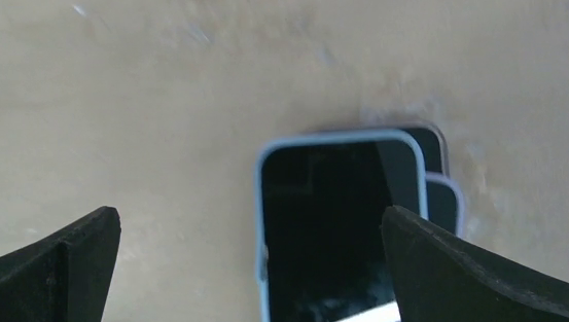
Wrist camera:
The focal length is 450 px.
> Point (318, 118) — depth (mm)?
~240 millimeters
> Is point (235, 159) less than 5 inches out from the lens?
no
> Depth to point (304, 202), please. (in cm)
~21 centimeters
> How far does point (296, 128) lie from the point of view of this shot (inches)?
~9 inches
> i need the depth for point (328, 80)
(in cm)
~24 centimeters
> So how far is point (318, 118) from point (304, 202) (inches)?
~2 inches
